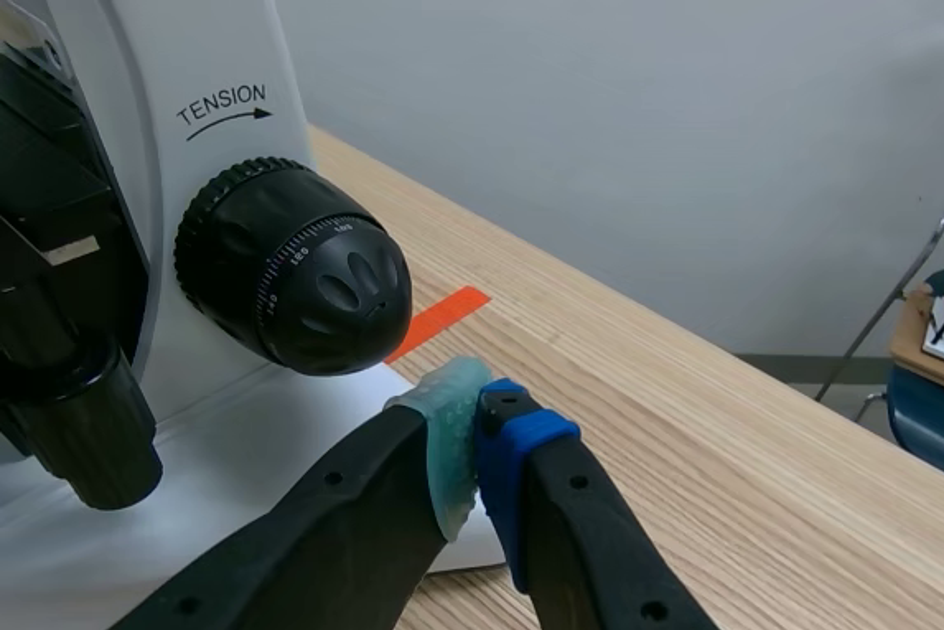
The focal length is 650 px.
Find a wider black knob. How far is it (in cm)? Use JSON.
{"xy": [284, 259], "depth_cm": 17.3}
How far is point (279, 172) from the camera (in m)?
0.189
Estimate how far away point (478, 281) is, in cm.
42.0
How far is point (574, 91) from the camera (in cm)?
97.8
